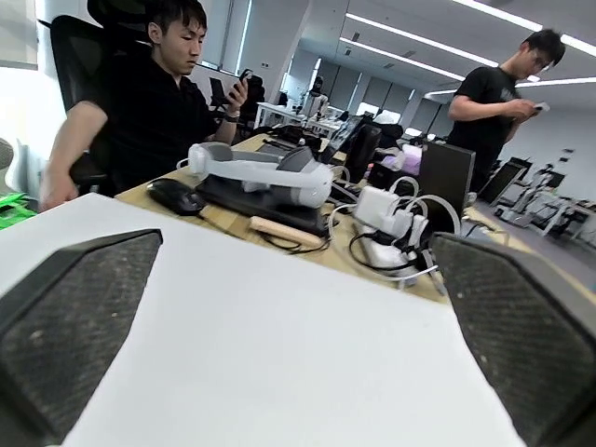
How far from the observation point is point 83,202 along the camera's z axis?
42.3 cm

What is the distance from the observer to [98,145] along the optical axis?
0.866 metres

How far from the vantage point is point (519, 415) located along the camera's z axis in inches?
2.27

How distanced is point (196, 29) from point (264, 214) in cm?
78.7

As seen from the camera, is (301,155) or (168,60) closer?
(301,155)

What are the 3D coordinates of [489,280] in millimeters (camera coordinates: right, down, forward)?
(46, 12, 68)

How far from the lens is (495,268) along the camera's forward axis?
6.6cm

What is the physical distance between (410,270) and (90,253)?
1.682 feet

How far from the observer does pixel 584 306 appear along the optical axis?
0.050 metres

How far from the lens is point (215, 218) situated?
0.514 metres

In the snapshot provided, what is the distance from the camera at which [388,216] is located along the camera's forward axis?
564 mm

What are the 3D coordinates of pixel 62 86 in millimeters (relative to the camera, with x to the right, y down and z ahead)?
(-701, -434, 839)

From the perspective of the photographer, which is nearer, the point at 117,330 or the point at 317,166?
the point at 117,330

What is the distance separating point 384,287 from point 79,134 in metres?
0.904

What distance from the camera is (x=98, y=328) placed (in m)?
0.066

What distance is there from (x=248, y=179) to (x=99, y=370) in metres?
0.492

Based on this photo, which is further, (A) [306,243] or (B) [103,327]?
(A) [306,243]

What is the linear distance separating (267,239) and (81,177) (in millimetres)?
657

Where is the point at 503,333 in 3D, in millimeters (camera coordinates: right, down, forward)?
(46, 23, 63)

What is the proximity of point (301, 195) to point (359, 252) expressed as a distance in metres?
0.161

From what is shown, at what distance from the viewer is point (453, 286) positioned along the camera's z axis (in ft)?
0.272

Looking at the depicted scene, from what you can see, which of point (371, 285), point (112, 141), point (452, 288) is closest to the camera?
point (452, 288)

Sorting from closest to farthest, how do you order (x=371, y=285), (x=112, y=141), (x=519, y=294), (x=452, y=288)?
(x=519, y=294) → (x=452, y=288) → (x=371, y=285) → (x=112, y=141)
